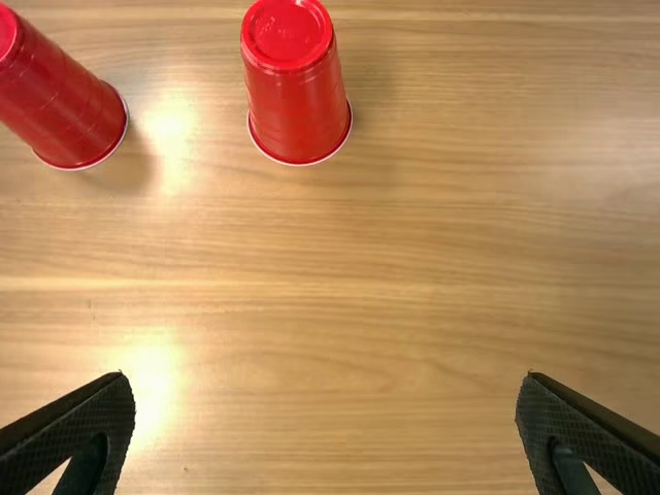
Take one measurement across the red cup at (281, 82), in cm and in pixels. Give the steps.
True span ≈ 7.1 cm
Edges: (246, 86), (342, 76)
Span in pixels = √((342 − 246)² + (86 − 76)²) = 97 px
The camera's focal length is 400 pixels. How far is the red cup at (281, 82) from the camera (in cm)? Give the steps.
Distance = focal length × true span / span in pixels = 400 × 7.1 / 97 = 29.3 cm
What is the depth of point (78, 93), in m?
0.32
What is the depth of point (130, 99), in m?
0.38
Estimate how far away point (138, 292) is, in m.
0.34
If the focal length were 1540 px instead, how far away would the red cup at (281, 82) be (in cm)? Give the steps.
Distance = focal length × true span / span in pixels = 1540 × 7.1 / 97 = 112.7 cm
